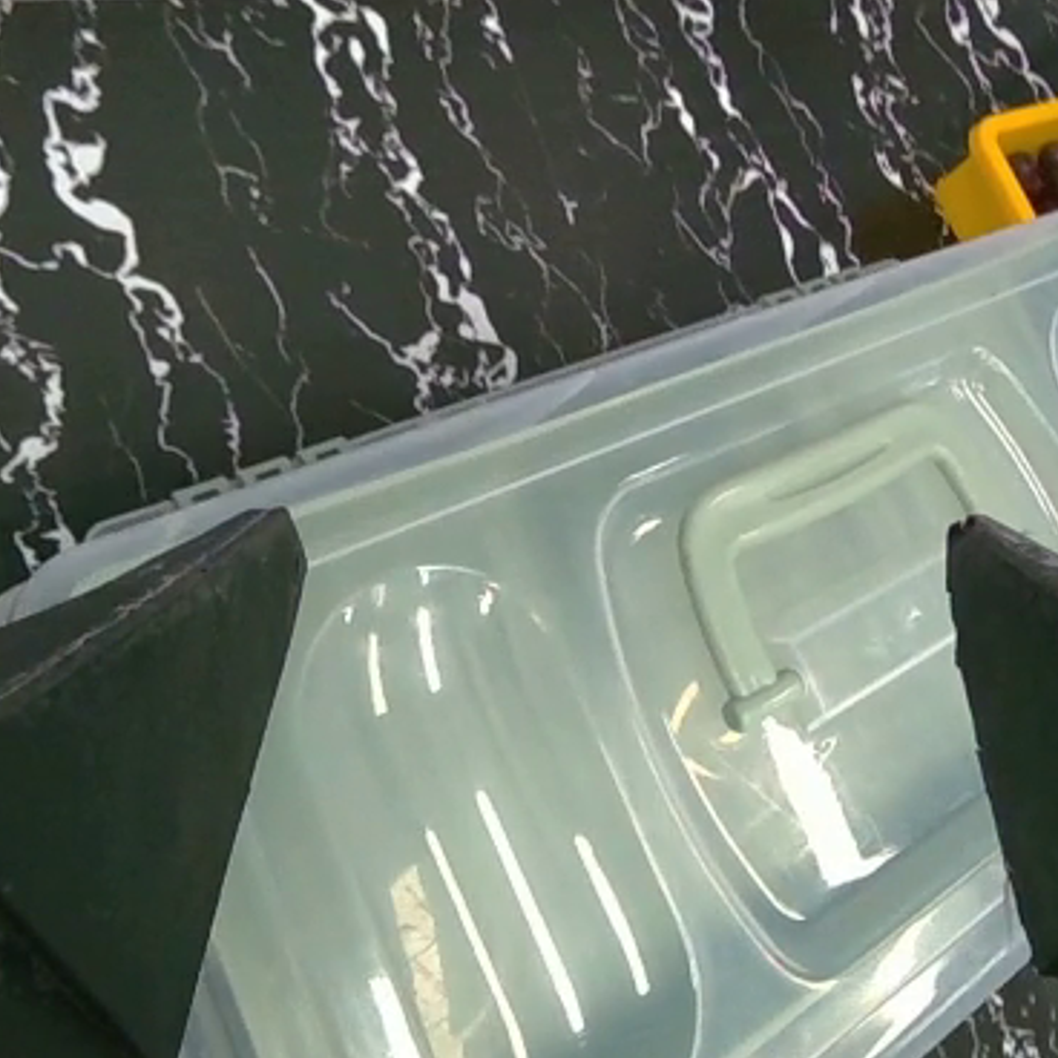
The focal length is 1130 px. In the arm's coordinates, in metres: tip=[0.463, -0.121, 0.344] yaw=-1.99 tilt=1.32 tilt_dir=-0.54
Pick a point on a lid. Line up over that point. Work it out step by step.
Lid: at (619, 800)
Going straight down, the gripper lands at: (375, 687)
Error right in the image ≈ 0.059 m
Error up in the image ≈ -0.023 m
Image right, in the arm's axes = (cos(yaw), sin(yaw)) = (cos(-1.99), sin(-1.99)) = (-0.407, -0.913)
Image up, in the arm's axes = (-sin(yaw), cos(yaw)) = (0.913, -0.407)
Move = error right × image right + error up × image up = 0.059 × (-0.407, -0.913) + (-0.023) × (0.913, -0.407) = (-0.045, -0.045) m
Target = tip + move = (0.463, -0.121) + (-0.045, -0.045) = (0.418, -0.166) m
Distance to move = √((-0.045)² + (-0.045)²) = 0.064 m
Lined up before moving (within 0.02 m)? 0.064 ≥ 0.02, so no
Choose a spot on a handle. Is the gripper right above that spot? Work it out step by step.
Handle: at (812, 484)
Going straight down, the gripper lands at: (375, 687)
Error right in the image ≈ 0.113 m
Error up in the image ≈ 0.063 m
Image right, in the arm's axes = (cos(yaw), sin(yaw)) = (cos(-1.99), sin(-1.99)) = (-0.407, -0.913)
Image up, in the arm's axes = (-sin(yaw), cos(yaw)) = (0.913, -0.407)
Move = error right × image right + error up × image up = 0.113 × (-0.407, -0.913) + 0.063 × (0.913, -0.407) = (0.012, -0.129) m
Target = tip + move = (0.463, -0.121) + (0.012, -0.129) = (0.475, -0.250) m
Distance to move = √(0.012² + (-0.129)²) = 0.130 m
Lined up (within 0.02 m)? 0.130 ≥ 0.02, so no
